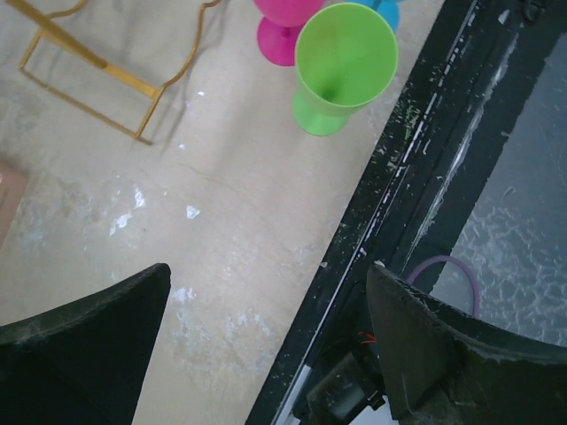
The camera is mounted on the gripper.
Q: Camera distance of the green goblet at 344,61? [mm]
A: 352 millimeters
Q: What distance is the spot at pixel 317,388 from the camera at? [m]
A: 0.348 meters
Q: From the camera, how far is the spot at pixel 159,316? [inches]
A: 5.4 inches
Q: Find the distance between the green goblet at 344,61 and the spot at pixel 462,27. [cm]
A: 20.5 centimeters
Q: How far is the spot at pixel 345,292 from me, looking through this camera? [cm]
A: 45.9 centimeters
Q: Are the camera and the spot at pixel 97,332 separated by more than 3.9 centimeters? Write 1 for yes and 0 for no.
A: 1
